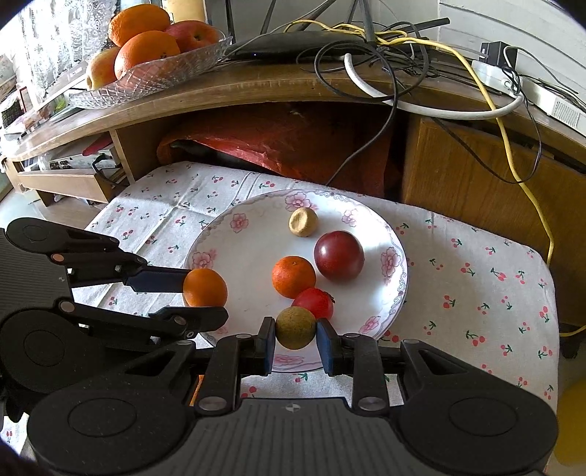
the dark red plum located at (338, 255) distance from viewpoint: 0.206 m
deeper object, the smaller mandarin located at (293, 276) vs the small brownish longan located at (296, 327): The smaller mandarin
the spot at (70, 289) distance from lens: 0.096 m
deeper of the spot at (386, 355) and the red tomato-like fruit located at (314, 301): The red tomato-like fruit located at (314, 301)
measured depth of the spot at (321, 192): 0.268 m
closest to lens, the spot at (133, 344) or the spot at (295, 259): The spot at (133, 344)
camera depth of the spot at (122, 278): 0.147 m
